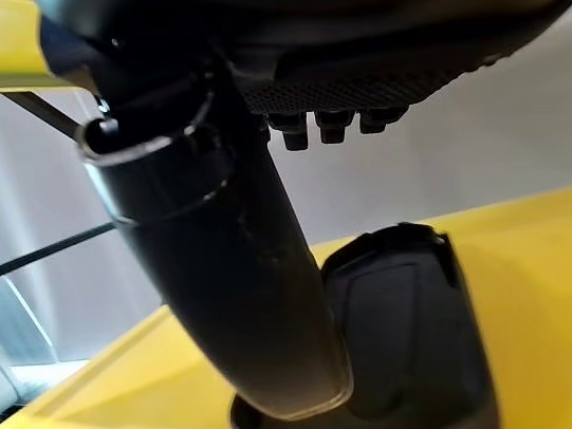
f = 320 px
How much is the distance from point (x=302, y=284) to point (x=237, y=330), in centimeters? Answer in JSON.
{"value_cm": 1.6}
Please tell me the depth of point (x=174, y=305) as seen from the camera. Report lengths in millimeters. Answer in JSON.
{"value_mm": 62}
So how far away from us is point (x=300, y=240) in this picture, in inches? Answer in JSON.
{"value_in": 2.6}
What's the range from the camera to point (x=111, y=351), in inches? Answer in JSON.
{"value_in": 18.9}
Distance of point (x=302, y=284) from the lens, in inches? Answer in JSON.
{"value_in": 2.6}
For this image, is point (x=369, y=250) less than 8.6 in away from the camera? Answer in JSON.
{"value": false}
